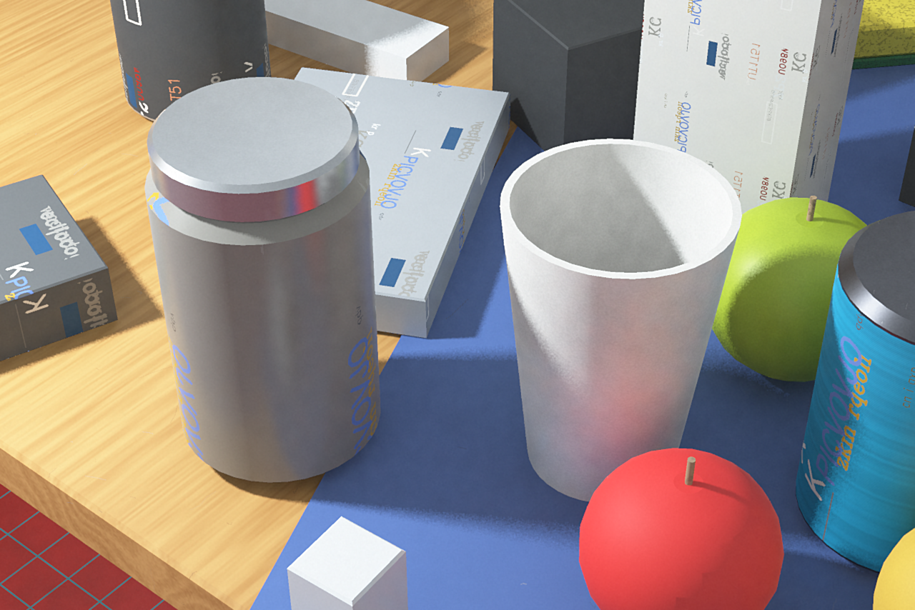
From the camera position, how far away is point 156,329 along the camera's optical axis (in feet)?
2.11

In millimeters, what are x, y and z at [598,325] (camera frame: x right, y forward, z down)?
(46, 497, 7)

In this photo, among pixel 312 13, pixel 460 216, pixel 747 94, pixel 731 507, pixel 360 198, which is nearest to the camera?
pixel 731 507

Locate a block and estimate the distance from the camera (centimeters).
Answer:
(359,37), 79.2 centimeters

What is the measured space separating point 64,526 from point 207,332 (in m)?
0.12

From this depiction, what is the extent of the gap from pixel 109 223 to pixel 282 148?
0.22 metres

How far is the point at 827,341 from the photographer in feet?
1.67

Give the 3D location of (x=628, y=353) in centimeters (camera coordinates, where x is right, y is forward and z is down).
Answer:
(5.6, 50.5, 1.6)

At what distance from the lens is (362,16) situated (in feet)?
2.66

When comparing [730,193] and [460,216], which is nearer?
[730,193]

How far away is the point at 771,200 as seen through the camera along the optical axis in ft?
2.06

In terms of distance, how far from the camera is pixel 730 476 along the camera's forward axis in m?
0.49

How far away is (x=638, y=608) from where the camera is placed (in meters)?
0.48

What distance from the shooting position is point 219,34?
731 mm

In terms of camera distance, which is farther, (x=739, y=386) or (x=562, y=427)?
(x=739, y=386)

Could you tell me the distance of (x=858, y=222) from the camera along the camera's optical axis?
590mm

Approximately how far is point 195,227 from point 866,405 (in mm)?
223

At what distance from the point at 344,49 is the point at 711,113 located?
24.6cm
